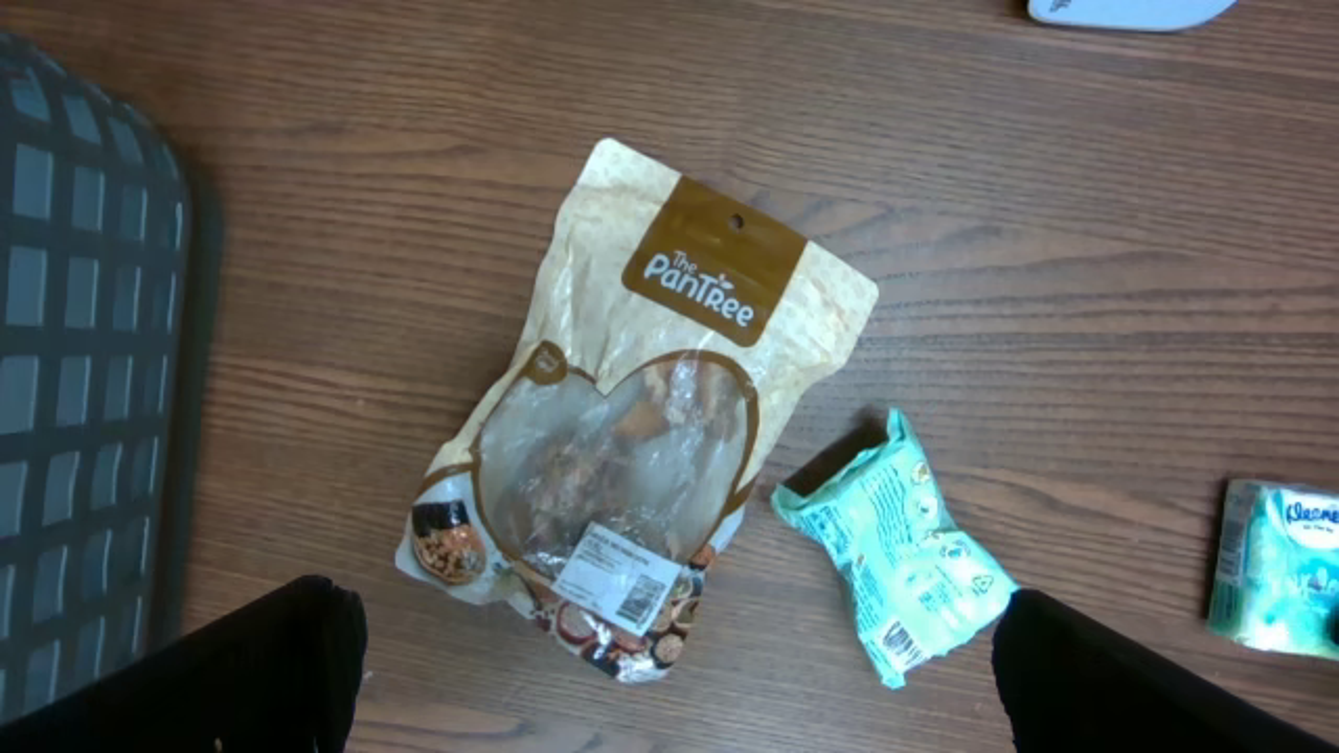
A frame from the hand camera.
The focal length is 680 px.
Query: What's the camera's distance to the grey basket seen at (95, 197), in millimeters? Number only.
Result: 249
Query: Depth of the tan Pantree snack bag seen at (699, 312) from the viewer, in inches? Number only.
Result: 12.0
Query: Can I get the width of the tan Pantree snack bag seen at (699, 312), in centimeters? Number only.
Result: 13.0
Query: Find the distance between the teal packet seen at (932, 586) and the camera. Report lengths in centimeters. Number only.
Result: 31.1
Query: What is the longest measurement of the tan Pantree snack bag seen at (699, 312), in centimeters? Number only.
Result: 21.6
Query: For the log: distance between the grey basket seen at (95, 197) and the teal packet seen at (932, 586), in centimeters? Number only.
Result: 37.6
